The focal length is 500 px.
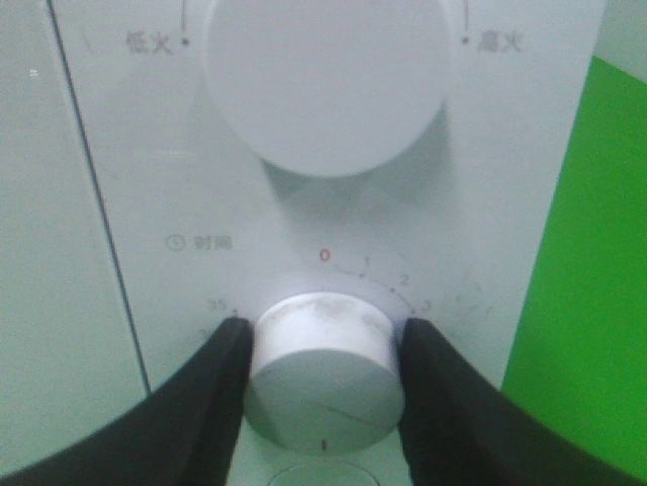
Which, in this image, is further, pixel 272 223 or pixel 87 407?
pixel 87 407

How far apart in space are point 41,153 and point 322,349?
6.9cm

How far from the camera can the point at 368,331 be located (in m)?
0.112

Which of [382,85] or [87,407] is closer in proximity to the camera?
[382,85]

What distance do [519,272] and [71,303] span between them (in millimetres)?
104

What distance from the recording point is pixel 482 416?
3.14 inches

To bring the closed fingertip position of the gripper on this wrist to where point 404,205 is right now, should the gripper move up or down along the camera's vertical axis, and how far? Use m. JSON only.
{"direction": "up", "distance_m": 0.035}

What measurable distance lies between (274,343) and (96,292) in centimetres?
4.4

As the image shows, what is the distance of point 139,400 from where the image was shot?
0.448ft

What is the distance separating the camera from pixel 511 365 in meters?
0.268

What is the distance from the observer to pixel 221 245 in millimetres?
111

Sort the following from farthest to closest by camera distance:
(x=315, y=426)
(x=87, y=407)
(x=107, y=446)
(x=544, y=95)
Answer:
(x=87, y=407) → (x=315, y=426) → (x=544, y=95) → (x=107, y=446)

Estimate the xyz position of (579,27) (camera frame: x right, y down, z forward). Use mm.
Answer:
(45, -34, 89)

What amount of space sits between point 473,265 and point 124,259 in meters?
0.078

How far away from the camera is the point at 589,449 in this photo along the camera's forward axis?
0.741 ft

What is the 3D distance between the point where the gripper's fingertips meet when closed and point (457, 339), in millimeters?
33

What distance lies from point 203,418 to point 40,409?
0.089 metres

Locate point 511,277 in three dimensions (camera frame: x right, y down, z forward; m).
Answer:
(0.043, 0.012, 0.116)

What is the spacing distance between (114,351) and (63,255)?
0.029 meters

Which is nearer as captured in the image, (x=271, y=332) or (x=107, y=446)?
(x=107, y=446)

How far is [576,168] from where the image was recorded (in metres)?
0.480

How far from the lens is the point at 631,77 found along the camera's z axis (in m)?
0.744

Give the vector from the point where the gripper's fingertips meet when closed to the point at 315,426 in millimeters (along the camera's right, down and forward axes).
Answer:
(-2, 15, -4)

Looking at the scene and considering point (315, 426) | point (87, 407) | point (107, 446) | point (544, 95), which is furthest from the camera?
point (87, 407)

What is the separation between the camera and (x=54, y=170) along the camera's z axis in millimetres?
103

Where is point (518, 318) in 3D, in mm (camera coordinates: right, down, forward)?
(47, 23, 123)

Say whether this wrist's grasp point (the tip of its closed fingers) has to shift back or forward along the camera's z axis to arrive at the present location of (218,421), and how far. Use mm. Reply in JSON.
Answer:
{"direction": "back", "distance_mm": 33}
